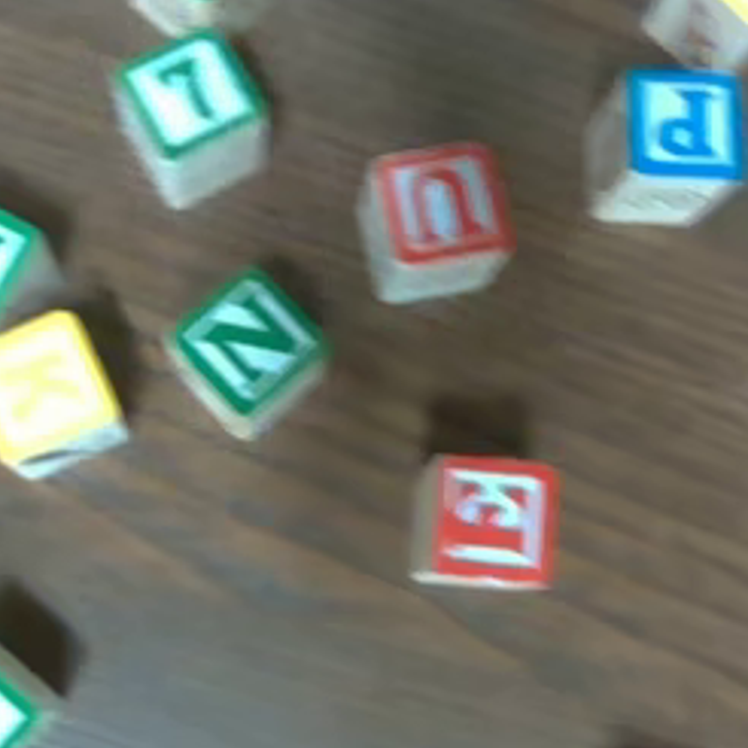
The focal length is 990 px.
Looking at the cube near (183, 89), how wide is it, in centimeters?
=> 3.5 centimeters.
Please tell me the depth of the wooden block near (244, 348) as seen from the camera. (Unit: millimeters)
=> 244 millimeters.
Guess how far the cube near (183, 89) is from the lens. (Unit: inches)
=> 10.0 inches.
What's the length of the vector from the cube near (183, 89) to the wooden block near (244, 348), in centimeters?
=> 7.0 centimeters.
